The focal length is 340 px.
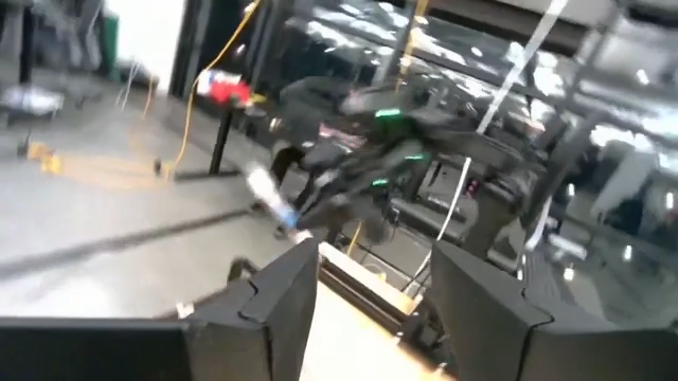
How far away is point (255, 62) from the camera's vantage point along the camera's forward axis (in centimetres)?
427.4

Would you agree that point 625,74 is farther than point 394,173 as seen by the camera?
Yes

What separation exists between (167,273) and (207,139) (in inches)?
93.84

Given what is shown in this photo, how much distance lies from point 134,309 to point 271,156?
272.0 centimetres

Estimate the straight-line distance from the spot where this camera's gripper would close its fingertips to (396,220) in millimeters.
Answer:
1180

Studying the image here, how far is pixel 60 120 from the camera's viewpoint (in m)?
3.013

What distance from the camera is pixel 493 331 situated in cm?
7.0

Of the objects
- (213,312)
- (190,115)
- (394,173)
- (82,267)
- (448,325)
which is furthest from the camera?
(190,115)

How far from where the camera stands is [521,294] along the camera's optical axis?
6.9cm

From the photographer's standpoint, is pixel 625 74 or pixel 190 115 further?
pixel 190 115

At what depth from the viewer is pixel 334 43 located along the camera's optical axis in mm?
3808

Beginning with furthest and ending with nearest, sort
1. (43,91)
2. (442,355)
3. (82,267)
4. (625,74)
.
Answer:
1. (43,91)
2. (625,74)
3. (82,267)
4. (442,355)

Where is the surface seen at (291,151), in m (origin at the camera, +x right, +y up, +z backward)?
(-0.411, 0.343, -2.794)

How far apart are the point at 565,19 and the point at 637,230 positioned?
1889 millimetres

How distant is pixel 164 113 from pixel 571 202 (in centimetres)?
453.3

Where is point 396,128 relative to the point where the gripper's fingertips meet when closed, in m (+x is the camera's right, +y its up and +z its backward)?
(0.061, 0.104, -0.337)

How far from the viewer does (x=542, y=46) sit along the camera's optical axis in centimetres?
296.2

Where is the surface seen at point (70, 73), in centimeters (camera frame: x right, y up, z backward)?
(-288.4, 127.8, -359.7)

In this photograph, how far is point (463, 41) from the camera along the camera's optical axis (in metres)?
3.231

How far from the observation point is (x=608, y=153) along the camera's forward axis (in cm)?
293.8

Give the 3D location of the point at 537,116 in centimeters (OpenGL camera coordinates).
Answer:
(178.7, 70.6, -311.6)

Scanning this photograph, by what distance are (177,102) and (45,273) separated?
379.0 centimetres

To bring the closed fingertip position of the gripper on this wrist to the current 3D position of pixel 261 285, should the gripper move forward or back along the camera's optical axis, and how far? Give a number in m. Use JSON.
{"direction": "back", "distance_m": 0.038}

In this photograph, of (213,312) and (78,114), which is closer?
(213,312)

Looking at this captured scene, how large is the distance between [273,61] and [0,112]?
8.426 ft

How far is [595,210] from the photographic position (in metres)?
3.038

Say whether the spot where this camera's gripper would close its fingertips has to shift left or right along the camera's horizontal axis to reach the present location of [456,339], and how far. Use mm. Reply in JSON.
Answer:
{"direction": "right", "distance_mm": 19}
